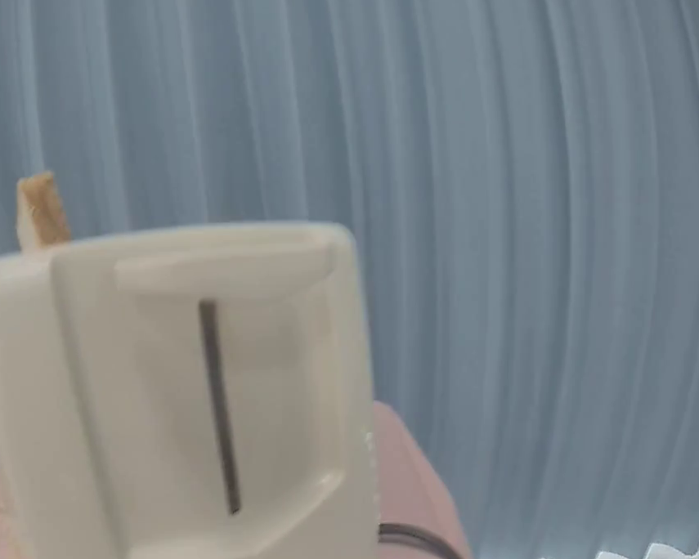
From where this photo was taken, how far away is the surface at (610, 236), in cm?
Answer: 99.1 cm.
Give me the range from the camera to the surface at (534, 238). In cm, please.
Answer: 98.1 cm.
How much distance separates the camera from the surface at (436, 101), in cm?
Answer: 94.6 cm.
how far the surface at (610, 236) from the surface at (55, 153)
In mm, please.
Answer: 1290 mm.
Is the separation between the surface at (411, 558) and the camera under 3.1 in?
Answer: No.
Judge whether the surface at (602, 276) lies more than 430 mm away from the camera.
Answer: Yes.
